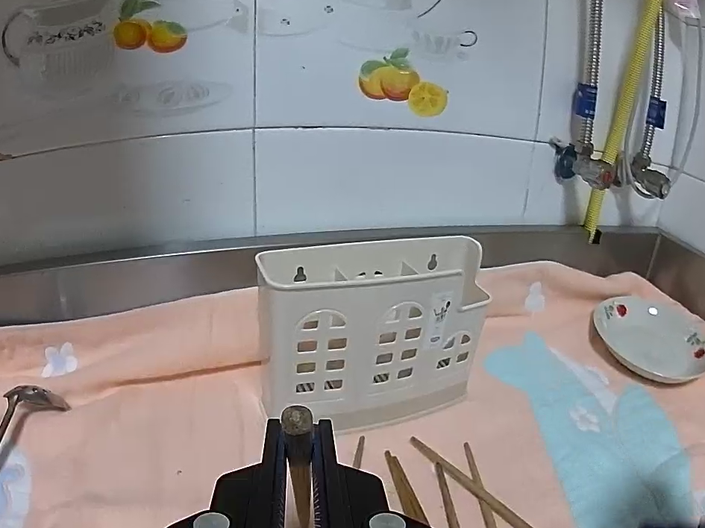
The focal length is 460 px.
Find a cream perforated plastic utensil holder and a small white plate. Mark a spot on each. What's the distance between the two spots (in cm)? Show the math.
Cream perforated plastic utensil holder: pixel (371, 329), depth ≈ 33.4 cm
Small white plate: pixel (653, 338), depth ≈ 48.7 cm
Offset in the image plane ≈ 42.7 cm
Depth offset = 48.7 - 33.4 = 15.3 cm
Total distance = sqrt(offset in the image plane^2 + depth offset^2) = sqrt(42.7^2 + 15.3^2) = 45.4 cm
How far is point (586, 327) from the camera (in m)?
0.516
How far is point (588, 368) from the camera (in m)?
0.461
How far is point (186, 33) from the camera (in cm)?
33.9
